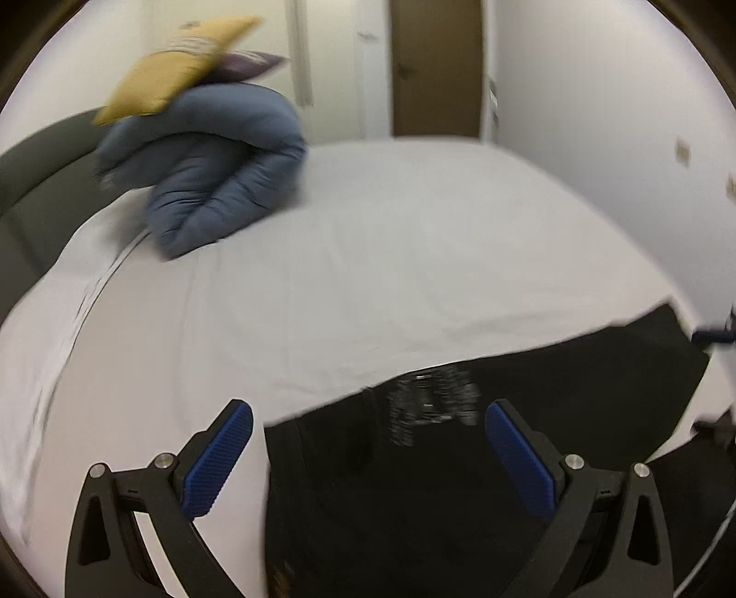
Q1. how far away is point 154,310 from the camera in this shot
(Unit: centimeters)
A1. 43.3

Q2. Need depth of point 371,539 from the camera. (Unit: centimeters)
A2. 19.3

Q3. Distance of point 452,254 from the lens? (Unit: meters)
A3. 0.497

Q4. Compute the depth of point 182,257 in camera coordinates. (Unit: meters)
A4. 0.556

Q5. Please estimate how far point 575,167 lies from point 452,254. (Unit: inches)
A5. 85.9

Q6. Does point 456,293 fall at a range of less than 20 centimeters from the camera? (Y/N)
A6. N

